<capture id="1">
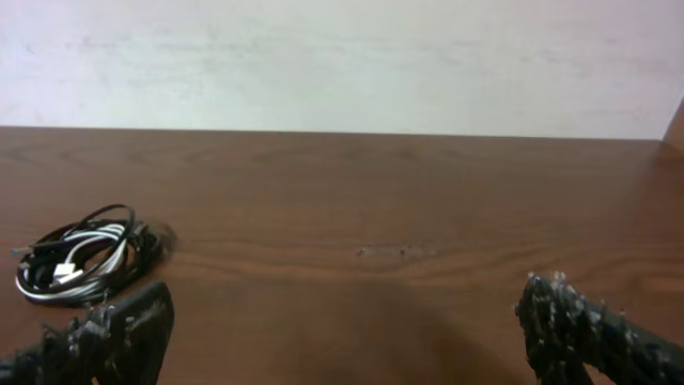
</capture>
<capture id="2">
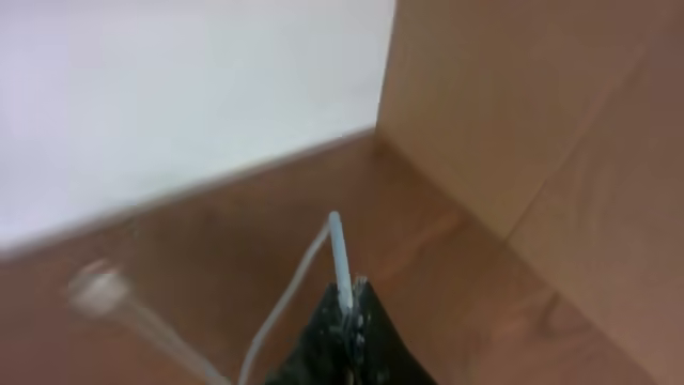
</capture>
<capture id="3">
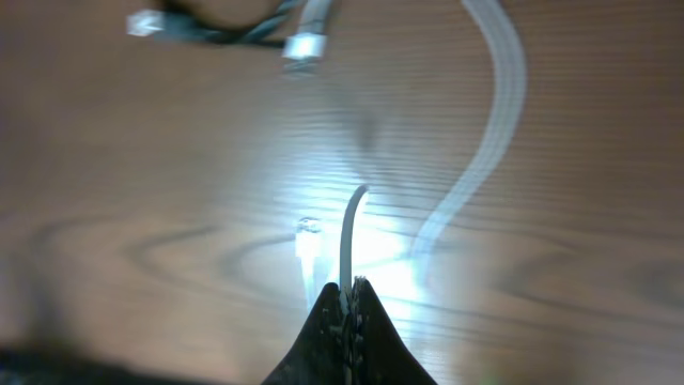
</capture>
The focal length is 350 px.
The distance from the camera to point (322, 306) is 78 millimetres.
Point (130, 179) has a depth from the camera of 298 millimetres.
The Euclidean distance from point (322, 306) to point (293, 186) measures 198 millimetres.
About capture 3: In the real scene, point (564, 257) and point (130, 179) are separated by 354 millimetres, point to point.
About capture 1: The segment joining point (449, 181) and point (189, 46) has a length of 452 millimetres.
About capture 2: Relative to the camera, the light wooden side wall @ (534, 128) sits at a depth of 537 millimetres.
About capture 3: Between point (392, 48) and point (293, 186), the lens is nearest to point (392, 48).
